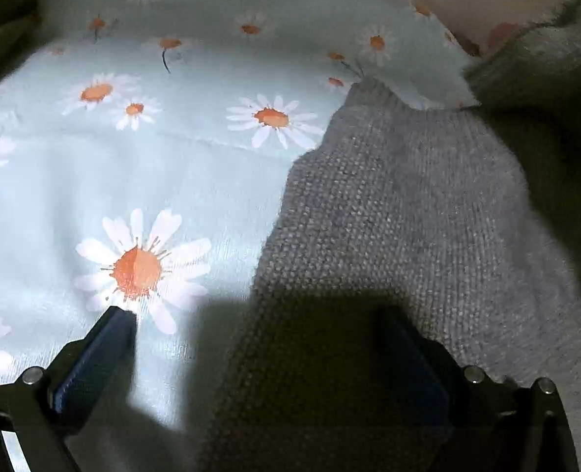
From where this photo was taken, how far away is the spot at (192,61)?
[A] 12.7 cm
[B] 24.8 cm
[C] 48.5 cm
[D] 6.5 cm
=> [B]
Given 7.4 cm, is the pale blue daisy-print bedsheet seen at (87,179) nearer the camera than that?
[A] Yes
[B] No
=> [B]
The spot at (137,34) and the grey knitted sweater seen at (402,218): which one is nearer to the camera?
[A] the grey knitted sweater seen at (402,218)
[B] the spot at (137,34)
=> [A]
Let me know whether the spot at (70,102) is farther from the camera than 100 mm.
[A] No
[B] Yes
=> [B]
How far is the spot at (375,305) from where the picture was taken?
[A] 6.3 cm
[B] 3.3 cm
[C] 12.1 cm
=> [C]
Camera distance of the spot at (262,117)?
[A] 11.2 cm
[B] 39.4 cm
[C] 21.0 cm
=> [C]
